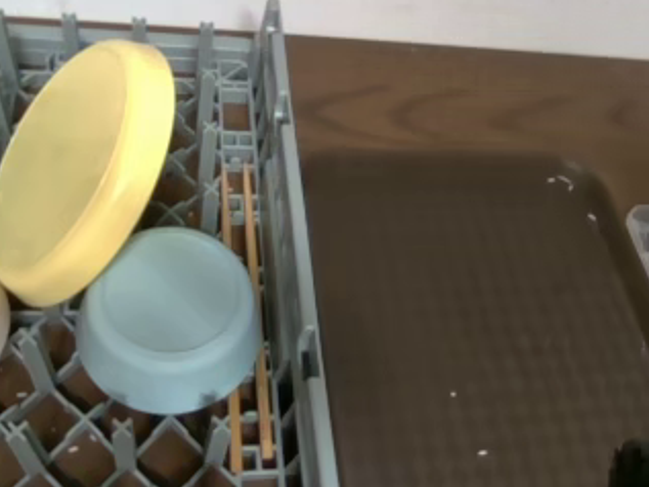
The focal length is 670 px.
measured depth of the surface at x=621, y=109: 71.3 centimetres.
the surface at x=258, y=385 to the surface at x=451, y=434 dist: 14.3 centimetres.
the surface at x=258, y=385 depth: 44.7 centimetres.
